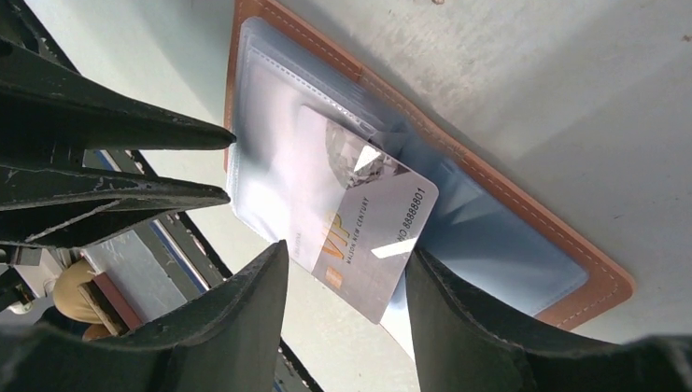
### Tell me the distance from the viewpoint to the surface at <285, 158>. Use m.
0.151m

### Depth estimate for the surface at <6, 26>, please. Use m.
0.325m

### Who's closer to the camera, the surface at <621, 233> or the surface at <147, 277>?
the surface at <621, 233>

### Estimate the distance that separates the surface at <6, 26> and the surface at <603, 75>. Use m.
0.420m

